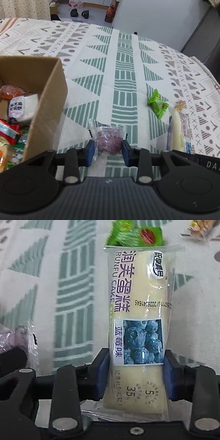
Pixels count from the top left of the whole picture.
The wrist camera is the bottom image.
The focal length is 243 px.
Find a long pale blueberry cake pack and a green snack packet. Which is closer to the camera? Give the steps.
Long pale blueberry cake pack: pixel (139, 309), depth ≈ 13.9 cm
Green snack packet: pixel (133, 234), depth ≈ 23.9 cm
Compare the depths: 13.9 < 23.9
Closer to the camera: long pale blueberry cake pack
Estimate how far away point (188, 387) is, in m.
0.093
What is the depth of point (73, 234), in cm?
30.3
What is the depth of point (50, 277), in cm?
28.5
